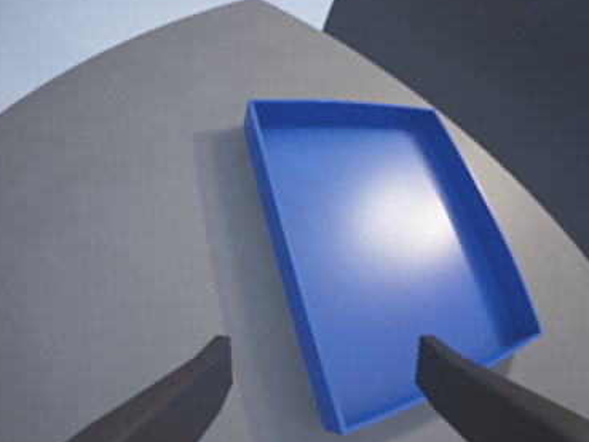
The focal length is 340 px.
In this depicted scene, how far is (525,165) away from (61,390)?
831 mm

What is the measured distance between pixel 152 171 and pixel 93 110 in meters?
0.106

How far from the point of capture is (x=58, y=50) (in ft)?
4.370

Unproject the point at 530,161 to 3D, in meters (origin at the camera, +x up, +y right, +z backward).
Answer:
(0.137, 0.508, -0.603)

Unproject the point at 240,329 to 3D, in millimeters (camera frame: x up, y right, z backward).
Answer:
(-73, -37, -220)

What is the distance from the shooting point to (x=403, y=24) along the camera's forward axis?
2.004 feet

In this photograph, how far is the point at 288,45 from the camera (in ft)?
1.324

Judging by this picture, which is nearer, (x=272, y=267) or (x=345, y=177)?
(x=272, y=267)

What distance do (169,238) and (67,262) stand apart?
0.082 meters

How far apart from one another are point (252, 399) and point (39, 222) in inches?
8.35

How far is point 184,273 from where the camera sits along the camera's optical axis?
230mm

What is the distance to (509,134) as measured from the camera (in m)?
0.604

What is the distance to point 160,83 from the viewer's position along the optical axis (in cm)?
31.7

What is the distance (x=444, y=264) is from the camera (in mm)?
285

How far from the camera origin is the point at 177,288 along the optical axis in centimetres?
22.3

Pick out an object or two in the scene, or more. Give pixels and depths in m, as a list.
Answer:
- tray (380,249): 0.276 m
